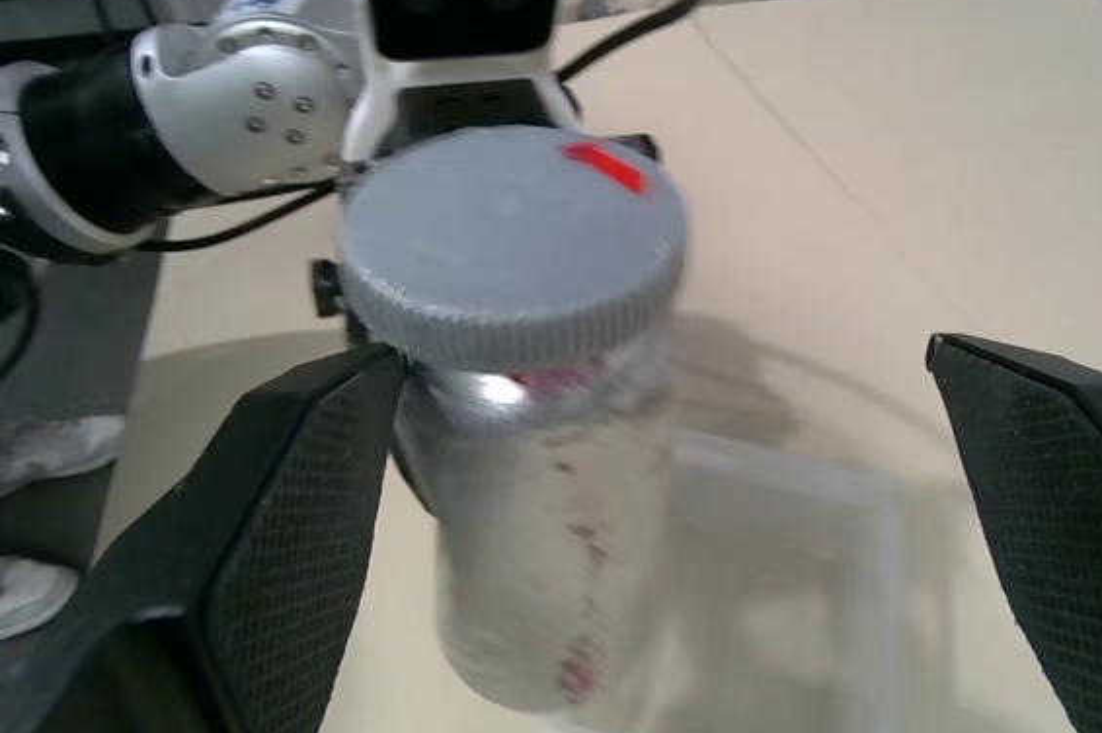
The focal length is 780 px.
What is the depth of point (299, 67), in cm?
22.3
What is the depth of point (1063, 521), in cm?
7.6
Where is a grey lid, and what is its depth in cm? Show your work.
Position in the image: (496, 254)
Edge pixels: (340, 249), (683, 249)
Size in pixels = 683 - 340 = 343 px
True size: about 4.4 cm
Distance = focal length * true size / size in pixels = 780 * 4.4 / 343 = 10.0 cm
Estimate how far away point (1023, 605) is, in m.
0.084
